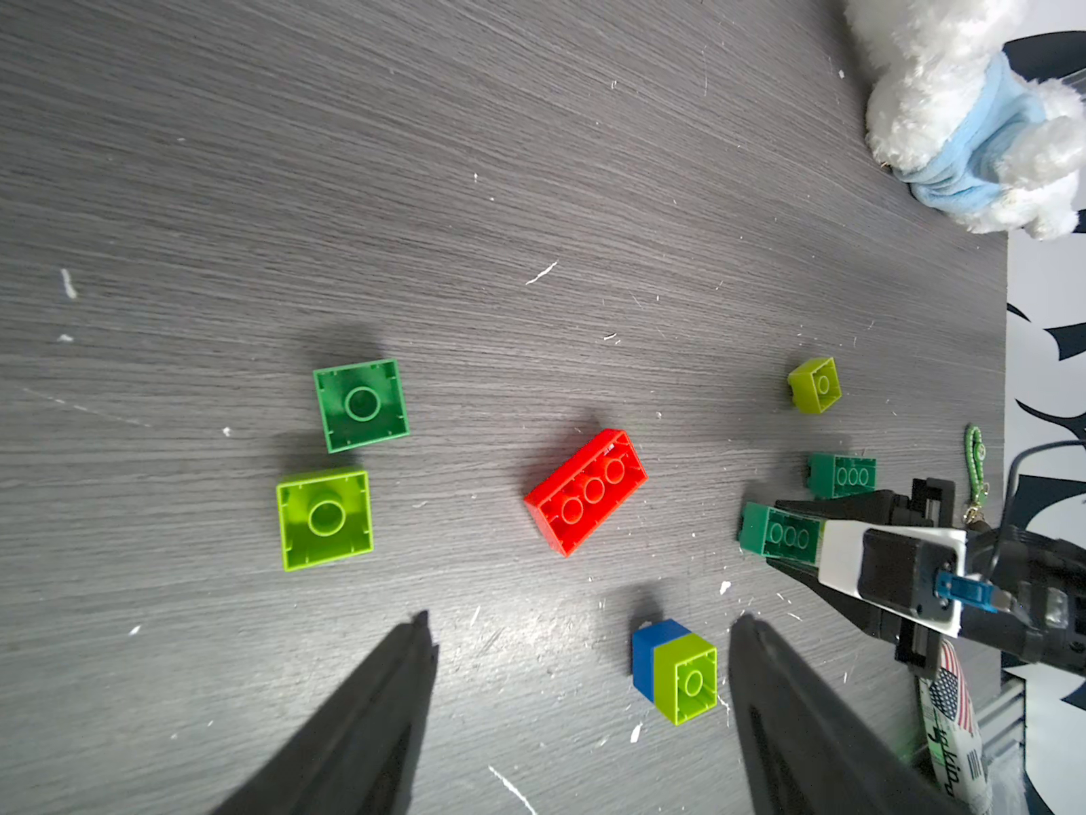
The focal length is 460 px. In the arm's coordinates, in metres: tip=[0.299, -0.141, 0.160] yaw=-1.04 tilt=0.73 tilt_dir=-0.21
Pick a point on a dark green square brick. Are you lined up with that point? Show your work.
Dark green square brick: pixel (362, 405)
Spot straight below the gripper: (417, 518)
Error right in the picture ≈ -0.027 m
Error up in the picture ≈ 0.051 m
Picture right, in the arm's axes = (cos(yaw), sin(yaw)) = (cos(-1.04), sin(-1.04)) = (0.506, -0.862)
Picture up, in the arm's axes = (-sin(yaw), cos(yaw)) = (0.862, 0.506)
Move = error right * picture right + error up * picture up = -0.027 * (0.506, -0.862) + 0.051 * (0.862, 0.506) = (0.030, 0.049) m
New position = tip + move = (0.299, -0.141) + (0.030, 0.049) = (0.329, -0.092) m
Distance to move = sqrt(0.030^2 + 0.049^2) = 0.057 m
Lined up (within 0.02 m)? 0.057 >= 0.02, so no
